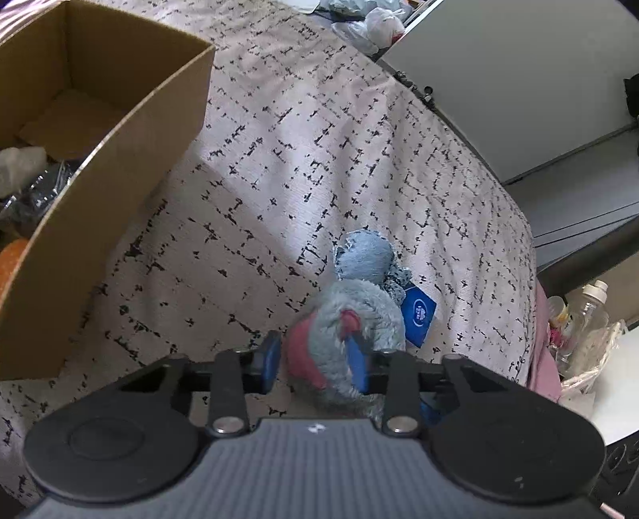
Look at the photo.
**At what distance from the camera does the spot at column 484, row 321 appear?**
12.7 in.

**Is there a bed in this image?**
Yes.

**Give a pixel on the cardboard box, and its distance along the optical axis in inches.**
column 120, row 131, 3.6 in

